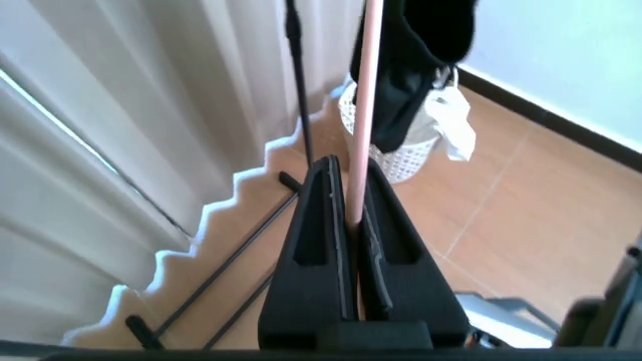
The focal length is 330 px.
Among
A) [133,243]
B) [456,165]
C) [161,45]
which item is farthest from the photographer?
[456,165]

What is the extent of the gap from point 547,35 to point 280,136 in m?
1.156

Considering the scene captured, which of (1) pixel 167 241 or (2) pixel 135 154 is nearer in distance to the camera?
(2) pixel 135 154

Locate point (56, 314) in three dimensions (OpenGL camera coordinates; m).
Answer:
(-0.819, -0.418, -1.015)

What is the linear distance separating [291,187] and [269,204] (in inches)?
4.59

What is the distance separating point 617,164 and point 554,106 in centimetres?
34.8

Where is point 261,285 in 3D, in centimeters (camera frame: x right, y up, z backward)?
(-20.6, -38.0, -119.3)

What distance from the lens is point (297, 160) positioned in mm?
1463

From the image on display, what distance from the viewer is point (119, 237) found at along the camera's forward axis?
1009mm

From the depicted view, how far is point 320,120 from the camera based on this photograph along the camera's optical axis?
5.034ft

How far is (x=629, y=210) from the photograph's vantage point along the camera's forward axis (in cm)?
126.3

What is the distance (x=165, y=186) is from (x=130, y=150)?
19.2 cm

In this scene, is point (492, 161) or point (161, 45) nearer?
point (161, 45)

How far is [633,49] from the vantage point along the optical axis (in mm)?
1134

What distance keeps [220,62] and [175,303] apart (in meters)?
0.868

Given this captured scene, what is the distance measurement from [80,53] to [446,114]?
1.008 meters

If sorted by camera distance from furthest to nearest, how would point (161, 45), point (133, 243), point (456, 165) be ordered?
point (456, 165) > point (133, 243) > point (161, 45)

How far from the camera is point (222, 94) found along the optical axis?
0.981 meters

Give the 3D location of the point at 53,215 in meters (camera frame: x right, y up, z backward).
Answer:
(-0.658, -0.084, -0.806)

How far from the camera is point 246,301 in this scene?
116.6cm

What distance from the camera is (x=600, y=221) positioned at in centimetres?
124.7

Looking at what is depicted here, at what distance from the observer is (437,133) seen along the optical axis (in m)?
1.105
